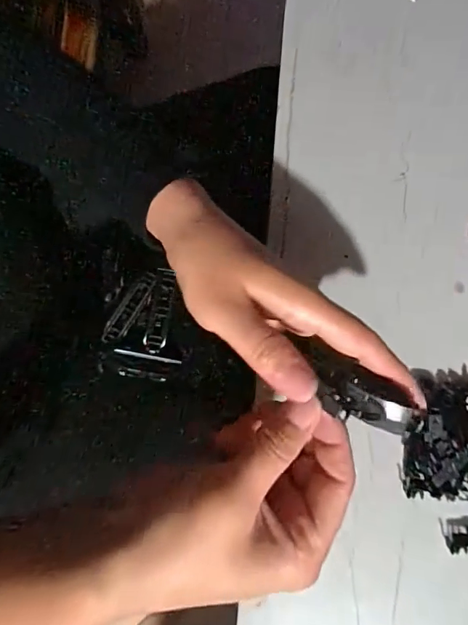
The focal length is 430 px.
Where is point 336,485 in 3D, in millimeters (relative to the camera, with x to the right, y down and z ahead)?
(48, 72, 214)

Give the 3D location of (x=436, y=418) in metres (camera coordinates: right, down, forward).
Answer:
(0.126, 0.058, 0.276)

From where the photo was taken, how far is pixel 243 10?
33.3cm

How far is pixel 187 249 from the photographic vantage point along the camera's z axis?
0.210m

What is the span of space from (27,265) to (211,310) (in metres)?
0.272

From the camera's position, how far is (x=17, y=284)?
409mm

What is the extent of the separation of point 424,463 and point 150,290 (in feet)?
0.886

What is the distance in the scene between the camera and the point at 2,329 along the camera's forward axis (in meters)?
0.411

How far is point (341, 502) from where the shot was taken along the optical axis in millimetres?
213

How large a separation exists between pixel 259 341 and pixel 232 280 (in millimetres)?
30

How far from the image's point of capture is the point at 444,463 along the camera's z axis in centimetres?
27.9

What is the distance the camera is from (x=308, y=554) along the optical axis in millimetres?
206

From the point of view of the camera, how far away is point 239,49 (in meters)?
0.372

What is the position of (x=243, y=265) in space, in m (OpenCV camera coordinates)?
(0.006, -0.026, 0.204)

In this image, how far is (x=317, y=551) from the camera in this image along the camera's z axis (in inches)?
8.18
